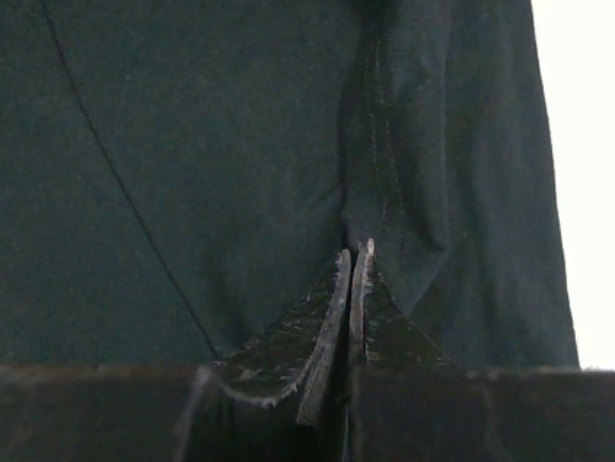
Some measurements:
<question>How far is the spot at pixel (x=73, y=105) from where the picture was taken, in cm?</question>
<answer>about 18.5 cm</answer>
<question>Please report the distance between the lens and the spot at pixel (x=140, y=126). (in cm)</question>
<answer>about 19.0 cm</answer>
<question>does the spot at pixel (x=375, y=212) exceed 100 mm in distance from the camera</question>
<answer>yes</answer>
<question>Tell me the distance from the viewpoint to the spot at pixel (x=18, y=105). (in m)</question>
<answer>about 0.182 m</answer>
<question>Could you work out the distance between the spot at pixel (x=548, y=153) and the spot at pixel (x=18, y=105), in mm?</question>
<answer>about 195 mm</answer>
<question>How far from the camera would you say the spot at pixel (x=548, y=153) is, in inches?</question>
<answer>about 9.1 in</answer>
